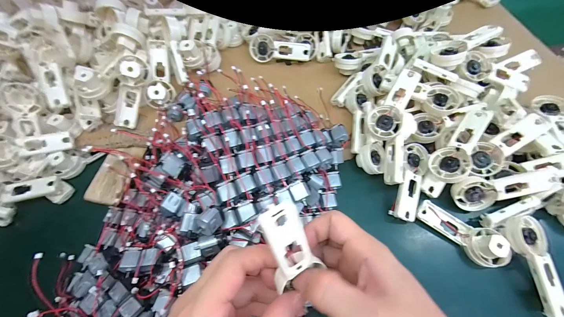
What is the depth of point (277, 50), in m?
0.37
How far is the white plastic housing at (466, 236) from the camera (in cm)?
26.8
